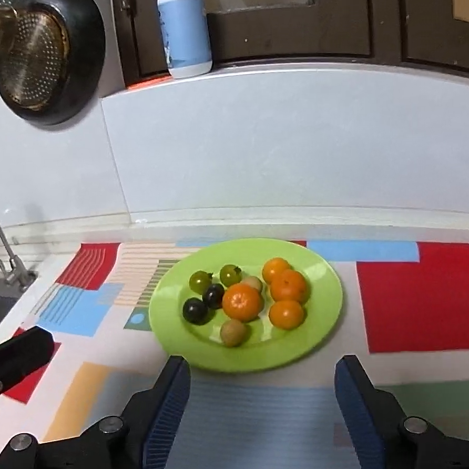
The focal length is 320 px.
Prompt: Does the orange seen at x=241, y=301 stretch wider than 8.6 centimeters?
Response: No

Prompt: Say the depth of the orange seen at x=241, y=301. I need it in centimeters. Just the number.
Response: 32.7

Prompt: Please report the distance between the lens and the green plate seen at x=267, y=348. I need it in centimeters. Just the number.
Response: 30.3

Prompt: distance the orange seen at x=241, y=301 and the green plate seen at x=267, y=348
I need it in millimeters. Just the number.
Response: 56

